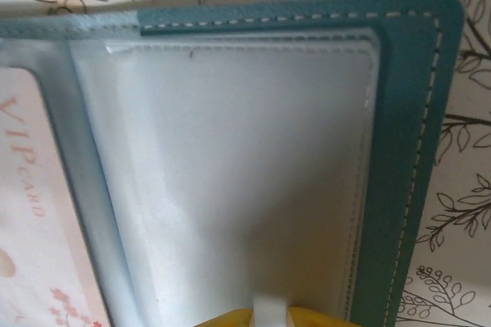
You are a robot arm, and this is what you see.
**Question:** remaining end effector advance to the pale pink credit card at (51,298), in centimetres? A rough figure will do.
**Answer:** 1

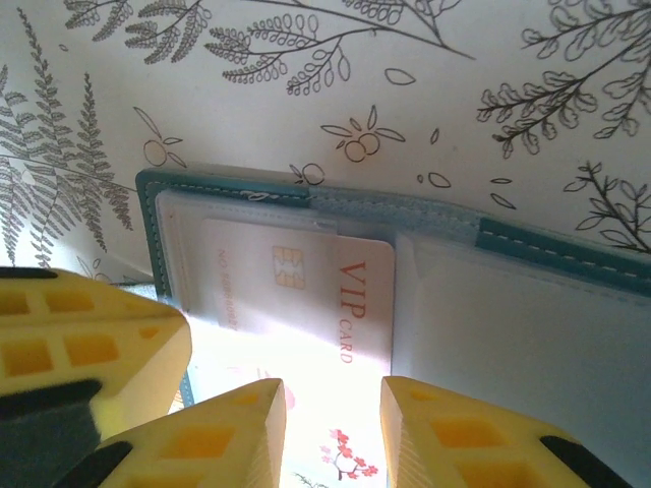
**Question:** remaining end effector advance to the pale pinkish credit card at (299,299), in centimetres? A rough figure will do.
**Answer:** 2

